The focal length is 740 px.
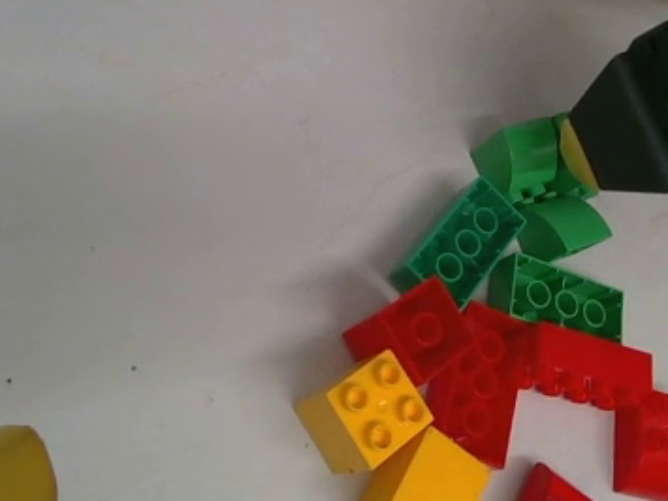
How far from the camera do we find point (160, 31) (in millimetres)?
326

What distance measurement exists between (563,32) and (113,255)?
0.937 feet

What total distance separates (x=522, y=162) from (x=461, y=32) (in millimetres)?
93

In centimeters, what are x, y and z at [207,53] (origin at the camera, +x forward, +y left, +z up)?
(33.2, 5.6, 8.8)

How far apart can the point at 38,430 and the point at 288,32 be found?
200 mm

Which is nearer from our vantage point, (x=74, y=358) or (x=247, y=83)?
(x=74, y=358)

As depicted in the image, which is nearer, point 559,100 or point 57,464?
point 57,464

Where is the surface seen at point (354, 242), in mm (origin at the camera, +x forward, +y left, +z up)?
(330, -10, 4)

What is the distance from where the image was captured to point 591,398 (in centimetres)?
33.1

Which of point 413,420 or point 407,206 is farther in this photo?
point 407,206

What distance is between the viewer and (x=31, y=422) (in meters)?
0.267

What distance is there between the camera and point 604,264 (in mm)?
380

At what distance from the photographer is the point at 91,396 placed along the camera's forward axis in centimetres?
27.6

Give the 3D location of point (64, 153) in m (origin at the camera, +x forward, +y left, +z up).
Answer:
(0.297, 0.104, 0.038)

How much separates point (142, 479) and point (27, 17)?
0.187 m

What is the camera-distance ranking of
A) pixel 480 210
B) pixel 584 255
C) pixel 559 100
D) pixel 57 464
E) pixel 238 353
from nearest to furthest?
pixel 57 464 < pixel 238 353 < pixel 480 210 < pixel 584 255 < pixel 559 100

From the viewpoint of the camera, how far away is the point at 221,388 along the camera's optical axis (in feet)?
0.960

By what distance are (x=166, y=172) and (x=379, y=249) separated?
0.097 meters

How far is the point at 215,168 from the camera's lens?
1.040 ft

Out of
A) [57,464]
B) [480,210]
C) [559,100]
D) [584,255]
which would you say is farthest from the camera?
[559,100]

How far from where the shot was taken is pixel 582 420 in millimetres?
345

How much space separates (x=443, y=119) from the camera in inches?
14.51

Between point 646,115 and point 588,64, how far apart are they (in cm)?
14.9
